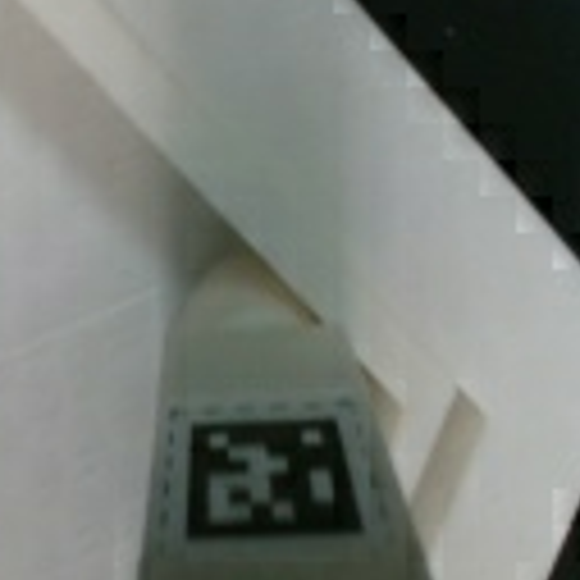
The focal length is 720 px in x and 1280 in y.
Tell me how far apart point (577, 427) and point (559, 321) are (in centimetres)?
1.2

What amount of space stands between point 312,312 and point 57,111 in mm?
55

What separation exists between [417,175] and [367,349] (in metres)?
0.02

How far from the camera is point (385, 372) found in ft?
0.41

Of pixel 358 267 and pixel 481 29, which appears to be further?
pixel 481 29

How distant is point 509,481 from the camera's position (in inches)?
5.14

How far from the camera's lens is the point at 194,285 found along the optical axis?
146mm

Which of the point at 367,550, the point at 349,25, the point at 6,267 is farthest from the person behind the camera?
the point at 6,267

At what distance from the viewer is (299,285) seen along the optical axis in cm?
12.2

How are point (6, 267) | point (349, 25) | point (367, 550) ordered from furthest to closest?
point (6, 267)
point (349, 25)
point (367, 550)

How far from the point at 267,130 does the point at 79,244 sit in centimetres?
4.7

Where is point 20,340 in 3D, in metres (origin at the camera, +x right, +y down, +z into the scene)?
(-0.055, 0.006, 0.143)

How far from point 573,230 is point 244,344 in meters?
0.08

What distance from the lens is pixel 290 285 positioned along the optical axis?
12.1 centimetres

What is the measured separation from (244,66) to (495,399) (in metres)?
0.05

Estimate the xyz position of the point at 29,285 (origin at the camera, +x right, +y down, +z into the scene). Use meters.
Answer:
(-0.052, -0.001, 0.142)

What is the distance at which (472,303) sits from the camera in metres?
0.12

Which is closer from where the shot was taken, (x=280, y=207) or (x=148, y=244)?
(x=280, y=207)

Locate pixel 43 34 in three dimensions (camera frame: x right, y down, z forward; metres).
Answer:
(-0.047, -0.027, 0.136)

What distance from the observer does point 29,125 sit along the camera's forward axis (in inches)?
5.42

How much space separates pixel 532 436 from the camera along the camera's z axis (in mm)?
130

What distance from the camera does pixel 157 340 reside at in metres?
0.15

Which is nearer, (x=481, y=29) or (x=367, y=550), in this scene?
(x=367, y=550)
